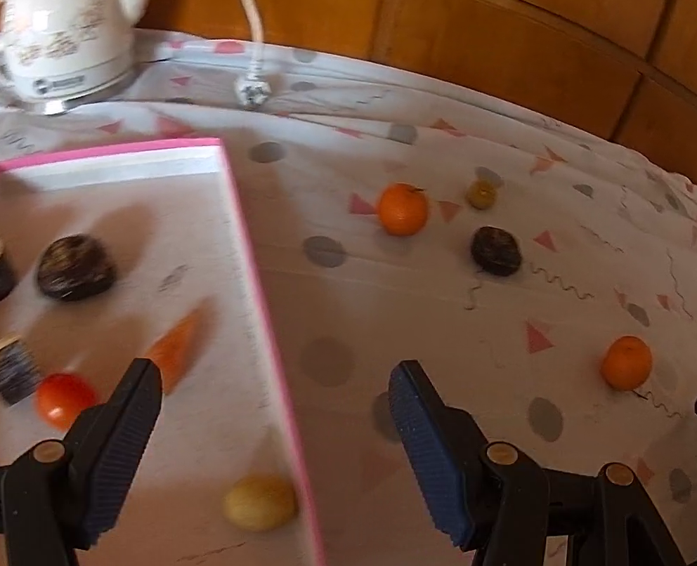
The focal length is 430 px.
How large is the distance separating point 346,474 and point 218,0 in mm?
507

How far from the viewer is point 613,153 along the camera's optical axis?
1.760 feet

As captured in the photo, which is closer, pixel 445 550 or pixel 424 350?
pixel 445 550

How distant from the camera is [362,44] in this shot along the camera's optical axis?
472 millimetres

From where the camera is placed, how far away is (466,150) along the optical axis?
0.41 meters

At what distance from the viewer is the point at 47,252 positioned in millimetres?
204

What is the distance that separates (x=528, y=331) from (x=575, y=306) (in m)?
0.07

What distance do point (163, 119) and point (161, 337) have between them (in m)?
0.22

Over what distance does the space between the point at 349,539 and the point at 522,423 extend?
126 mm

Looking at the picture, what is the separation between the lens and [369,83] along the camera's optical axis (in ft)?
1.54

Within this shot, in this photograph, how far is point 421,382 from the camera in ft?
0.37

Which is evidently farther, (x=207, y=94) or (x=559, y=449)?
(x=207, y=94)

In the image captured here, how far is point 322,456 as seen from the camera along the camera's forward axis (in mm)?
201

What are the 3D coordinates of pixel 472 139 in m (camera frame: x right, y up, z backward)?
(0.130, 0.142, -0.410)

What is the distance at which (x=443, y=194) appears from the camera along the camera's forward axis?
1.238ft

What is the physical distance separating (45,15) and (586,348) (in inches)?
21.77

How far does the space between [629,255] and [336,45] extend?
42.1 cm

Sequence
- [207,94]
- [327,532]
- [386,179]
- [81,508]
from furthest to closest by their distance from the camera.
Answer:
[207,94]
[386,179]
[327,532]
[81,508]

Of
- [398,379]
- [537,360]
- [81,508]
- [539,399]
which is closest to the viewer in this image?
[81,508]

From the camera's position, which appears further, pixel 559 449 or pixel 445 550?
pixel 559 449

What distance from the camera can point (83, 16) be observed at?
0.957ft

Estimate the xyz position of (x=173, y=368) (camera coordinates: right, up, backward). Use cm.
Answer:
(-8.2, -4.2, -19.2)

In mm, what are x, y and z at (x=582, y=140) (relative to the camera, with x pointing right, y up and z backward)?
(344, 192, -528)
